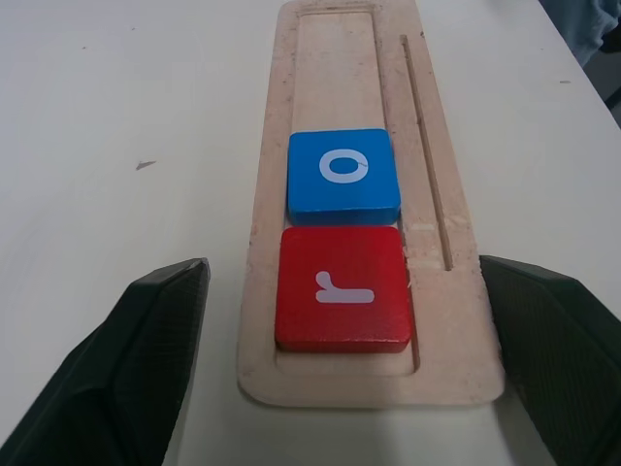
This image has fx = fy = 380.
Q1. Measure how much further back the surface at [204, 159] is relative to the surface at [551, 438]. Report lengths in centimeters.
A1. 6.6

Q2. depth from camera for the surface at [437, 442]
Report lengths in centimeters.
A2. 8.4

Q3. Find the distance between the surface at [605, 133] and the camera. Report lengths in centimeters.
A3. 13.5

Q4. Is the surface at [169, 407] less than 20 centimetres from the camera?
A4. yes

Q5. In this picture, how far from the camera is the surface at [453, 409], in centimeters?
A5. 8.7

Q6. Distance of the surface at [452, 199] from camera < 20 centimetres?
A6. yes

